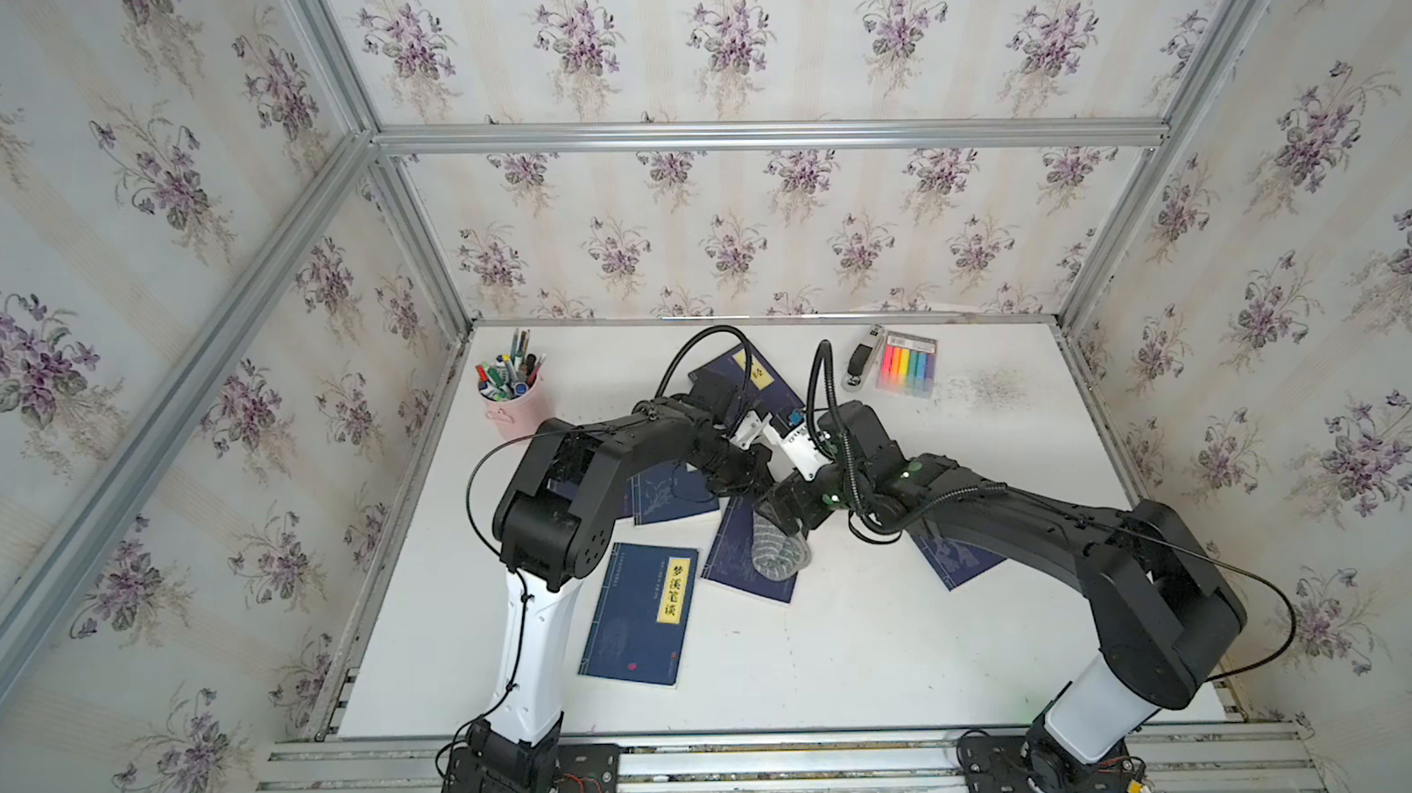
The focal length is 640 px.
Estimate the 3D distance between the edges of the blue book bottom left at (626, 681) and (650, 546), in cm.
17.9
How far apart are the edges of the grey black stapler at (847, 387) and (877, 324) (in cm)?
13.5
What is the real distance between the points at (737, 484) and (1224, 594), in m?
0.565
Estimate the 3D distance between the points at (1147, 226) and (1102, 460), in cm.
39.6
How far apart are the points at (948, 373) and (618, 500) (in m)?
0.759
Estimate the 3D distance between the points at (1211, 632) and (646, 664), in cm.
61.6
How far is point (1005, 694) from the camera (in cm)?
81.6
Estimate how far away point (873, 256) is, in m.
1.203
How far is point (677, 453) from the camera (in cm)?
74.9
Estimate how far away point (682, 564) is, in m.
0.910
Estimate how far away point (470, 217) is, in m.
1.098
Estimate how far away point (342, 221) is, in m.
0.868
